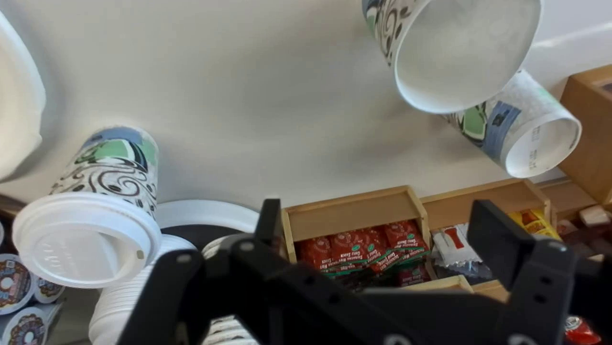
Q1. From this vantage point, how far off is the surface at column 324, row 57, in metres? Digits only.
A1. 0.308

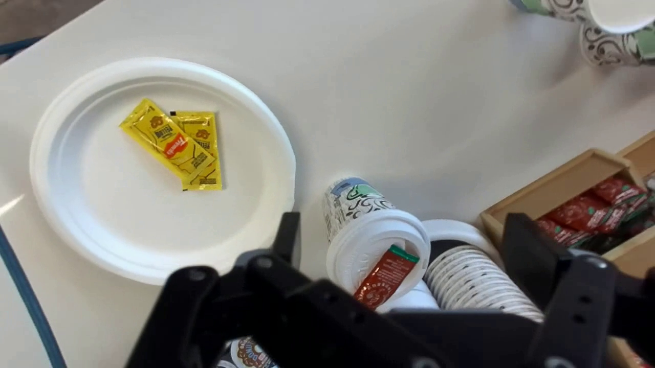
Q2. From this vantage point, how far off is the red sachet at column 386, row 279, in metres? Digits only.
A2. 0.314

